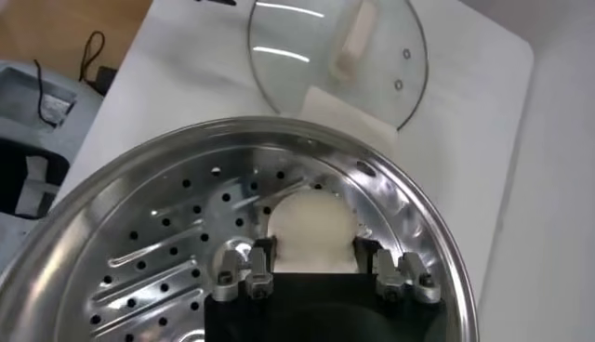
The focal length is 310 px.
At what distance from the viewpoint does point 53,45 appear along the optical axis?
102.4 centimetres

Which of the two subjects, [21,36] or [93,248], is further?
[21,36]

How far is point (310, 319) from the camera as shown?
131mm

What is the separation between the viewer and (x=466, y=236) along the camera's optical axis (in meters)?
0.47

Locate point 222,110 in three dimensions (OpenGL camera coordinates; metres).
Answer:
(-0.103, 0.082, -0.401)

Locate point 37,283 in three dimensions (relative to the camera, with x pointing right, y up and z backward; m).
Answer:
(-0.160, -0.068, -0.183)

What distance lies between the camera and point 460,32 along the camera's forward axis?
51.0 cm

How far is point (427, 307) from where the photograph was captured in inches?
5.62

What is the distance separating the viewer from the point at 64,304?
0.20m

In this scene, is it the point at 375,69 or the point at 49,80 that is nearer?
the point at 375,69

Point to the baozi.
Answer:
(311, 222)

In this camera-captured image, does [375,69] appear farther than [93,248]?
Yes

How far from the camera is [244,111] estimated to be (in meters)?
0.41

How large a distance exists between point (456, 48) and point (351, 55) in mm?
236

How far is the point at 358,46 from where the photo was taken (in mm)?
383

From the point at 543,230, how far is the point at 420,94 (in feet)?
0.86

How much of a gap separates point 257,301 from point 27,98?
3.440 ft

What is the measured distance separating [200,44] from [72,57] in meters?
0.93
